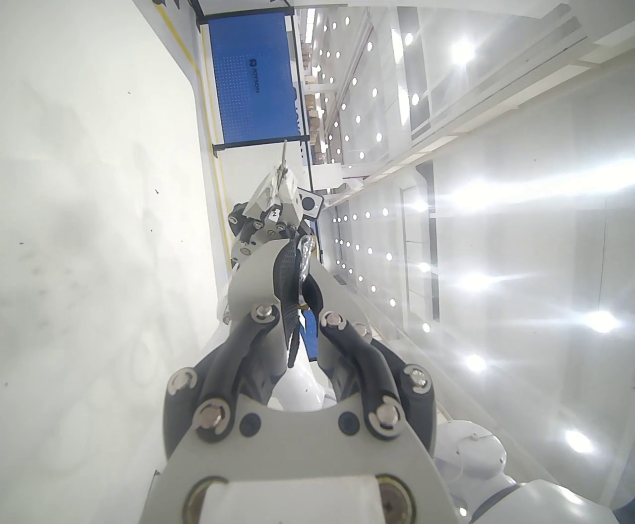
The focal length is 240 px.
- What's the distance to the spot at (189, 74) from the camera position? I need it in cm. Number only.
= 236.7
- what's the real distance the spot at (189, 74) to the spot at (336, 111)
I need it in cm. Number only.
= 498.6
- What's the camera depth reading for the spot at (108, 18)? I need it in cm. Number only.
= 25.5
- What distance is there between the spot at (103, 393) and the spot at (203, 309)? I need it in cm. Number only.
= 31.1
